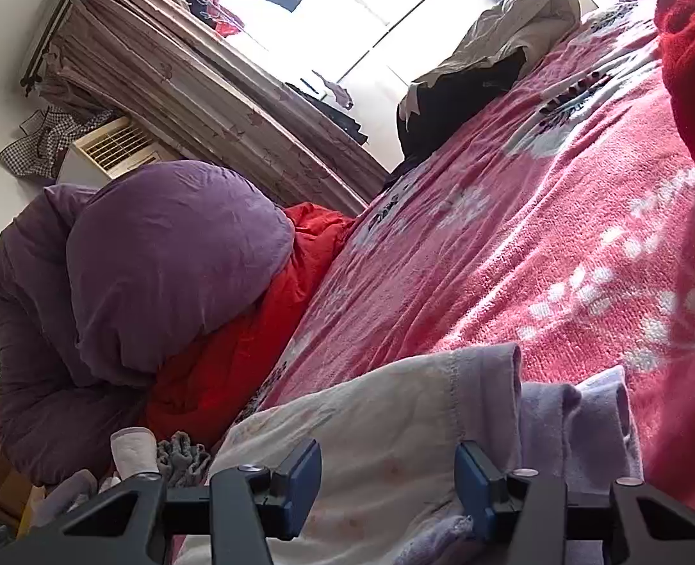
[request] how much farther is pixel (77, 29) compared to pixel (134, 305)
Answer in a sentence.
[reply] I'd say 1.318 metres.
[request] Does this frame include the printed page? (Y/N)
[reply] N
